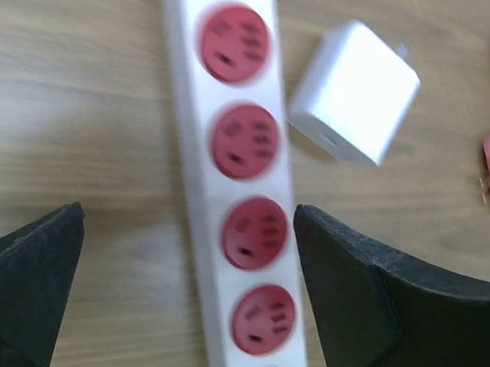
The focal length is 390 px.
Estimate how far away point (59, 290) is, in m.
0.127
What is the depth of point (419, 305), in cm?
6.6
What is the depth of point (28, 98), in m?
0.176
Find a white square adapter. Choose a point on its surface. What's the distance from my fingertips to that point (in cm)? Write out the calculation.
Where the fingertips would meet: at (188, 212), depth ≈ 14.9 cm
White square adapter: at (353, 92), depth ≈ 20.0 cm
Forward = object depth − fingertip depth = 20.0 − 14.9 = 5.1 cm
Right of the fingertips ≈ 8.3 cm
Down from the fingertips ≈ -5.6 cm
Straight-line distance = √(forward² + right² + down²) = √(5.1² + 8.3² + (-5.6)²) = 11.2 cm
